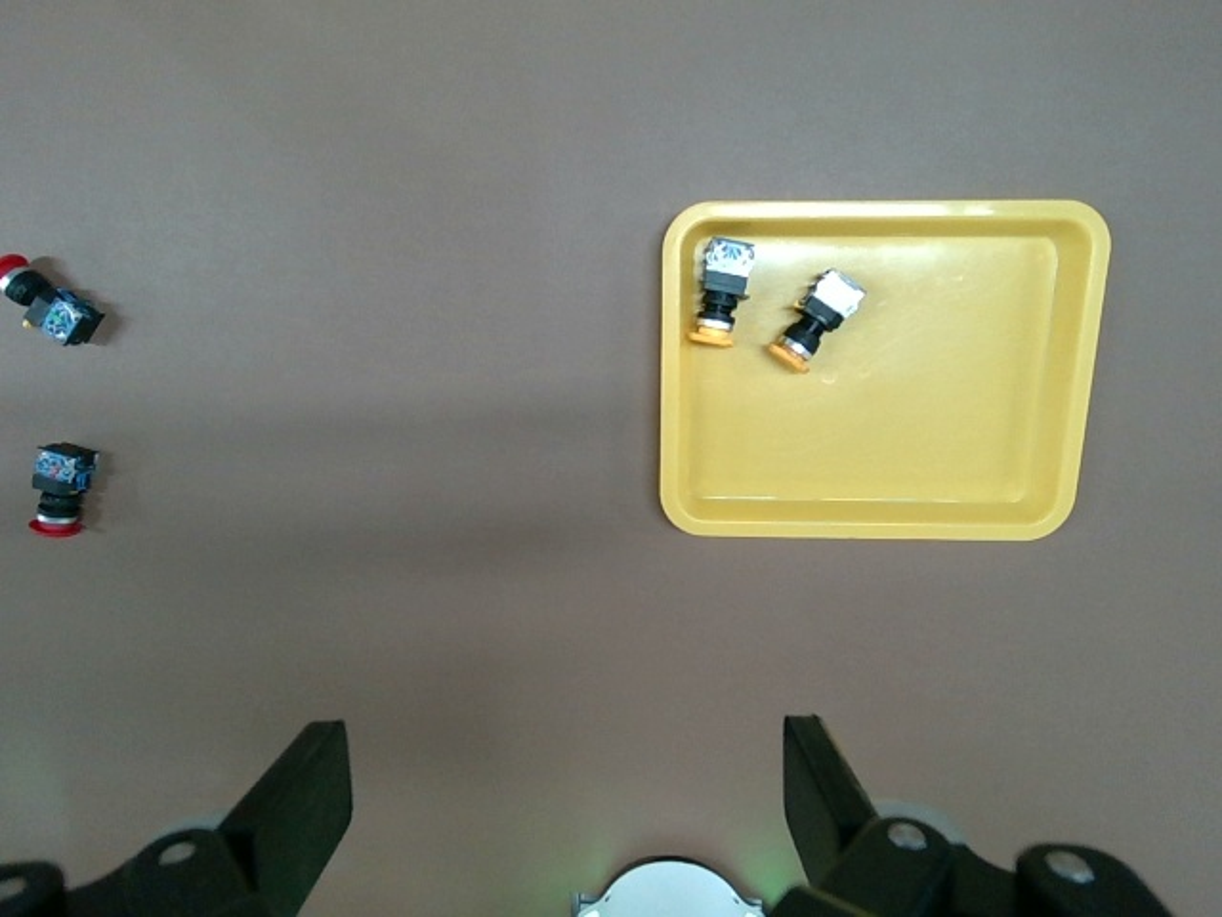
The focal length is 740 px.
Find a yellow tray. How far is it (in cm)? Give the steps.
Location: (936, 419)
Endpoints: (661, 369), (1091, 369)
Size in the image = 1091 - 661 = 430 px
Real size ≈ 33.4 cm
Depth = focal length × real size / size in the image = 740 × 33.4 / 430 = 57.5 cm
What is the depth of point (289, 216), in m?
0.60
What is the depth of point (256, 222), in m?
0.60
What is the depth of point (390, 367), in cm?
62.5
